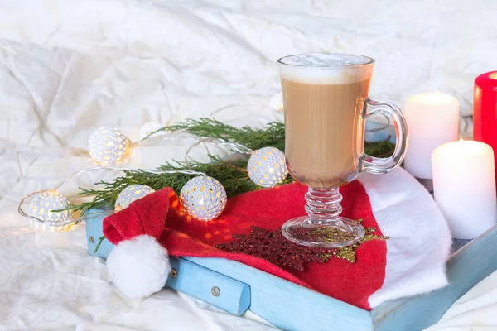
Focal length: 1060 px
[request] Could you tell me whether the white pom pom would fit into a gap 30 mm wide? (Y/N)
[reply] N.
[request] Looking at the picture, what's the actual width of the wooden plank at 209,286 in mm? Reply in plain English.
[reply] The breadth of the wooden plank at 209,286 is about 24 mm.
[request] Estimate the distance from the camera to the tall white candle at 429,129. Measure in mm. Reply in plain English.
[reply] The range from the camera to the tall white candle at 429,129 is 955 mm.
[request] Before I do anything, I need to know how wide the tall white candle at 429,129 is. Measure in mm. Reply in plain English.
[reply] The tall white candle at 429,129 is approximately 48 mm in width.
[request] Tell me how far it is between the white pom pom at 138,266 and the tall white candle at 429,129. Measure in mm. Reply in plain English.
[reply] The white pom pom at 138,266 and the tall white candle at 429,129 sit about 318 mm from each other.
[request] How long do you think the tall white candle at 429,129 is in mm? Reply in plain English.
[reply] The object referred to as the tall white candle at 429,129 is roughly 79 mm long.
[request] Would a 200 mm slot accommodate the glass mug widthwise? (Y/N)
[reply] Y.
[request] Report the longest visible dimension of the glass mug. Measure in mm. Reply in plain English.
[reply] The maximum extent of the glass mug is roughly 150 mm.
